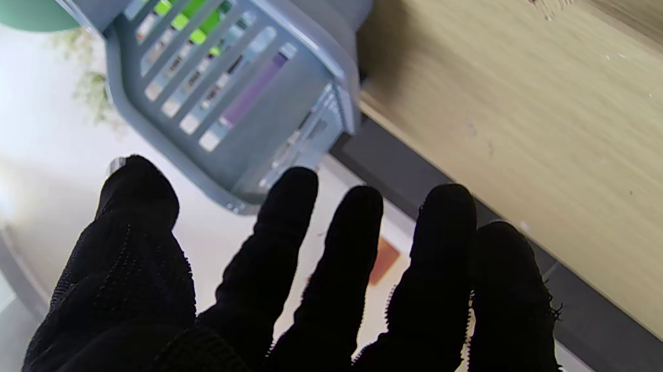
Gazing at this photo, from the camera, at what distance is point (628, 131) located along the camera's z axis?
0.219 meters

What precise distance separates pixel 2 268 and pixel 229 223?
539 mm

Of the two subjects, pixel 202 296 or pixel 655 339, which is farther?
pixel 202 296

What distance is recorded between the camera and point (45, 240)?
732 millimetres

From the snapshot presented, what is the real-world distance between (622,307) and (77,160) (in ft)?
3.435

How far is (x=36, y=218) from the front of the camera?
744mm

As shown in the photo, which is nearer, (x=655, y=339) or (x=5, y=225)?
(x=655, y=339)

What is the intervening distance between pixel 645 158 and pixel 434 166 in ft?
1.298

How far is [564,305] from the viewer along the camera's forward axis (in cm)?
57.0

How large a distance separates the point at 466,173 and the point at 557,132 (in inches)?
9.54

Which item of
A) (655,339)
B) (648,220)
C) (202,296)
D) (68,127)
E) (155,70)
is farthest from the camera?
(68,127)

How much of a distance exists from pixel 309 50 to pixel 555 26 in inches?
5.74

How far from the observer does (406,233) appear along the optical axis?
63.5 centimetres

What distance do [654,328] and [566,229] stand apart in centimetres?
22.9

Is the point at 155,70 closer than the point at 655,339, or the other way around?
the point at 155,70

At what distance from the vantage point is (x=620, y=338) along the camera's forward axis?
546mm

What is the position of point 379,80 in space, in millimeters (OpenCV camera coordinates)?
(55, -126, 438)

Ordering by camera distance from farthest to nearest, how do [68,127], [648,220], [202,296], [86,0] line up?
[68,127], [202,296], [648,220], [86,0]

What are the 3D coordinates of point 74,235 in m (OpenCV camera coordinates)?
(-0.580, 0.111, 0.737)

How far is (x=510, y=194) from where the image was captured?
46.1 cm

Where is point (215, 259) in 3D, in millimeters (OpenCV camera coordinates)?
(-236, 148, 697)

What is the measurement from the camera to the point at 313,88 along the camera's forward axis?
0.276 meters

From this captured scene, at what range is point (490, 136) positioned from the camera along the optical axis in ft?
1.175
